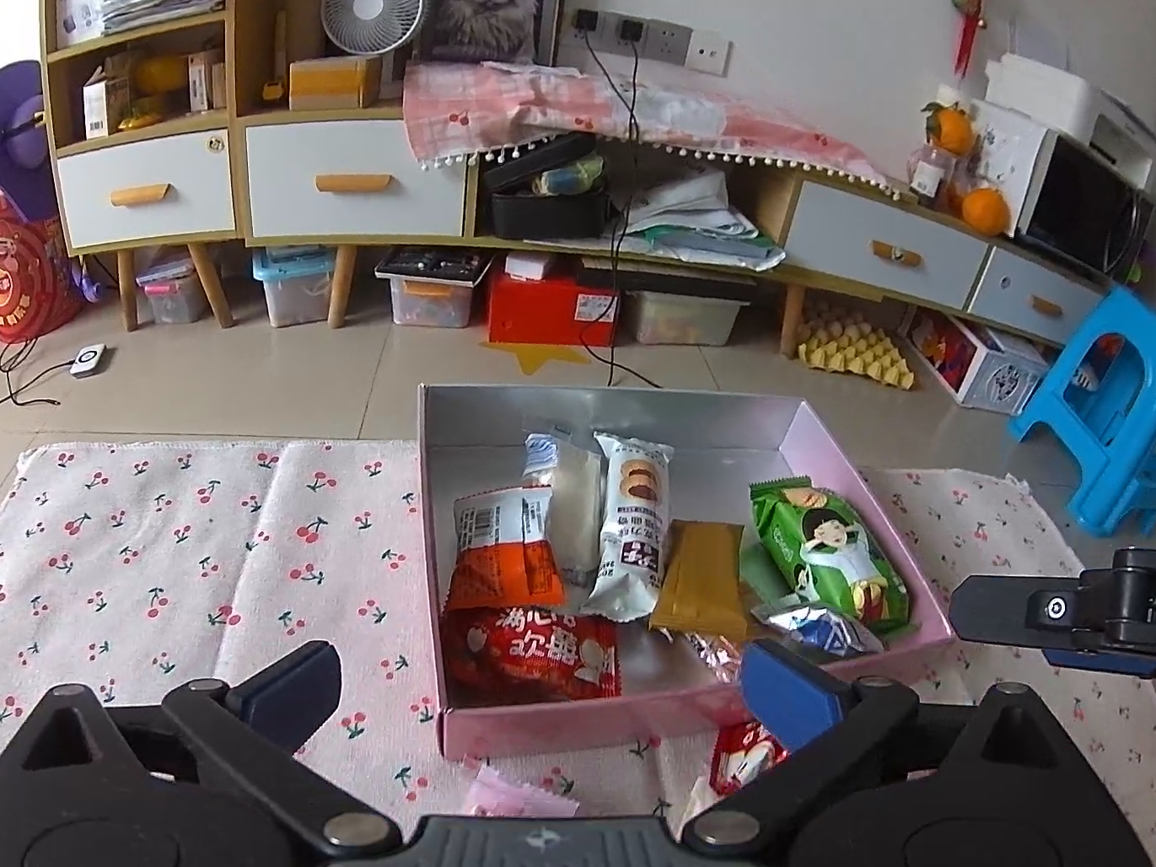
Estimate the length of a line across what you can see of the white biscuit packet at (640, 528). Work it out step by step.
Real size ≈ 3.4 cm
Edge pixels: (601, 526), (668, 531)
Size in the image = √((668 - 601)² + (531 - 526)²) = 67 px
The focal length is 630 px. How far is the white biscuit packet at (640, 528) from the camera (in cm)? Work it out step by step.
Distance from the camera = focal length · real size / size in the image = 630 · 3.4 / 67 = 32.0 cm
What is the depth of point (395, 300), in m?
1.066
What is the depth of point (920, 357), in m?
1.309
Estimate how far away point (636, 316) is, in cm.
111.7
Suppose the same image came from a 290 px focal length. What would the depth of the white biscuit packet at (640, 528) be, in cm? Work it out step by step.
Distance from the camera = focal length · real size / size in the image = 290 · 3.4 / 67 = 14.7 cm
